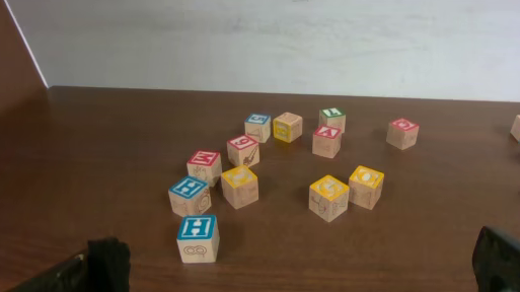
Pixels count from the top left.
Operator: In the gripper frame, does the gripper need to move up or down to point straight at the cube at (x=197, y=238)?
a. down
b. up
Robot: a. down
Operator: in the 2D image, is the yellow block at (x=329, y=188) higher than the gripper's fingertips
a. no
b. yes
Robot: b. yes
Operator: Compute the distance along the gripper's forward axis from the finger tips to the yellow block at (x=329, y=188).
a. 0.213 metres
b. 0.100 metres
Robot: a. 0.213 metres
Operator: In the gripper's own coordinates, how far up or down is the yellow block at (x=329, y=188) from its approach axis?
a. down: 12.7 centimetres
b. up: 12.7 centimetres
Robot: a. down: 12.7 centimetres
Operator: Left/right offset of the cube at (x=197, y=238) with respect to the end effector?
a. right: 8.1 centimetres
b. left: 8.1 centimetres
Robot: b. left: 8.1 centimetres
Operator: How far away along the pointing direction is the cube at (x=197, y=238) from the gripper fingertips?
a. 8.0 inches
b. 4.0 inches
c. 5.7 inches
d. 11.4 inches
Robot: c. 5.7 inches
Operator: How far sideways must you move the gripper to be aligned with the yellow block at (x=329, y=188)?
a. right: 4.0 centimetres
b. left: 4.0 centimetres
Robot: a. right: 4.0 centimetres
